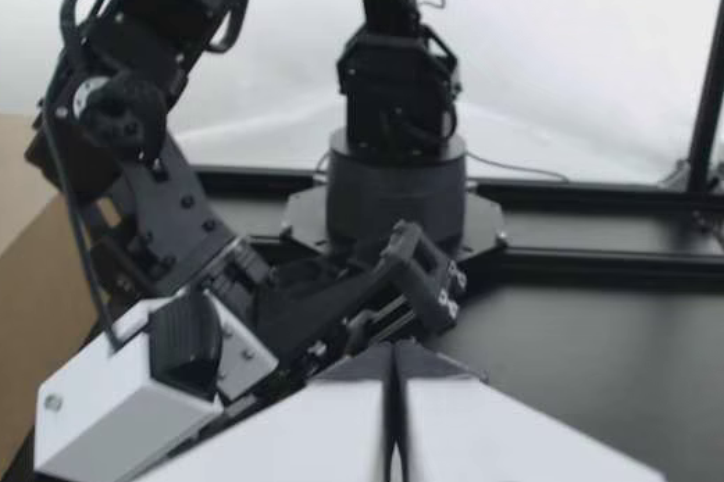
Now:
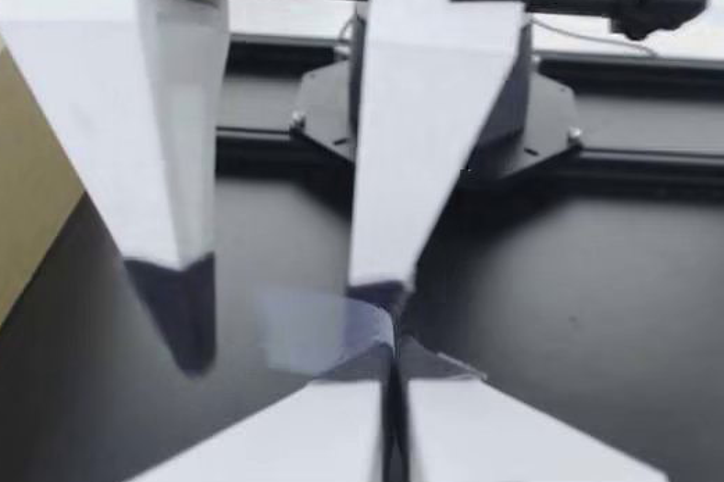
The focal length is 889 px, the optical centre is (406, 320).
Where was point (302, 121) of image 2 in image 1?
[289, 229]
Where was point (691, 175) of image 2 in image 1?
[591, 266]
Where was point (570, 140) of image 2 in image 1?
[498, 240]
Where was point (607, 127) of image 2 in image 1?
[529, 233]
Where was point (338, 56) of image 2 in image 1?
[316, 182]
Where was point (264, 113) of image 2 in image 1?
[258, 225]
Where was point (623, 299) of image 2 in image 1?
[536, 352]
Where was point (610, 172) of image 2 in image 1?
[529, 265]
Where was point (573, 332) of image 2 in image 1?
[498, 374]
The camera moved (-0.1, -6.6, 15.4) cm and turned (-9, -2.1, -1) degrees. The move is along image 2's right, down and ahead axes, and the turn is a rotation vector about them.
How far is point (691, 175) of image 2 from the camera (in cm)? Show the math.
Match in image 1: (591, 266)
Lens distortion: small
Corrected for the turn = (591, 266) rotated by (9, 2.1, 1) degrees = (632, 126)
Shift in x = 632 - 691 = -59 px
Pixels from centre = 632 - 406 = 226 px
Depth = (focal length × move right - pixels from centre × move ahead) / shift = (889 × (-0.1) - 226 × 15.4) / (-59) = (-88.9 - 3480.4) / (-59) = -3569.3 / (-59) = 60.5 cm
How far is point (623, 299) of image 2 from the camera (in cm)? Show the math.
Match in image 1: (536, 352)
Lens distortion: small
Corrected for the turn = (536, 352) rotated by (9, 2.1, 1) degrees = (571, 214)
Shift in y = 214 - 299 = -85 px
Pixels from centre = 214 - 320 = -106 px
Depth = (focal length × move down - pixels from centre × move ahead) / shift = (889 × (-6.6) - (-106) × 15.4) / (-85) = (-5867.4 - (-1632.4)) / (-85) = -4235 / (-85) = 49.8 cm
